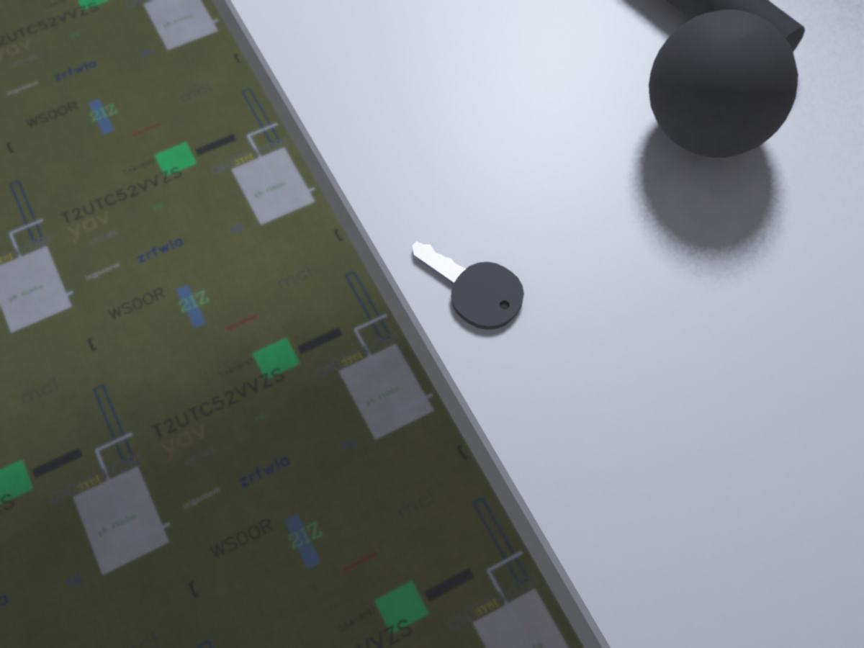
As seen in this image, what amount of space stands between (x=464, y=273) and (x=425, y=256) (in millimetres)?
17

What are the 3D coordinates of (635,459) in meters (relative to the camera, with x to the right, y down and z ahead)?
(0.072, 0.048, 0.347)

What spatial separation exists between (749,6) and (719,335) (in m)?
0.15

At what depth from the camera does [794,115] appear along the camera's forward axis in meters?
0.42

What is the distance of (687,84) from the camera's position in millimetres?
366

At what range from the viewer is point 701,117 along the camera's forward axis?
0.37 meters

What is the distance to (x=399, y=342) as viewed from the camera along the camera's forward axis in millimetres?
1317

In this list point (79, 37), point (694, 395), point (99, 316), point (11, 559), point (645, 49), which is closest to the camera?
point (694, 395)

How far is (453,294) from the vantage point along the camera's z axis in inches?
14.69

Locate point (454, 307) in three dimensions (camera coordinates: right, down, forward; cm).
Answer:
(0.9, -0.6, 37.2)

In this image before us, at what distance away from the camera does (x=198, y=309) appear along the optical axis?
133.8 cm

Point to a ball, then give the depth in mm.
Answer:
[723, 83], 360 mm

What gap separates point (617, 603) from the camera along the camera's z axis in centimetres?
32.5

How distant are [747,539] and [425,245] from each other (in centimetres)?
16.0

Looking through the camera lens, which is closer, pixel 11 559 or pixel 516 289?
pixel 516 289

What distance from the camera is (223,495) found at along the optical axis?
1222 mm

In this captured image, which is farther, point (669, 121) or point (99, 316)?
point (99, 316)

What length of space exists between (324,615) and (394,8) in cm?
87.4
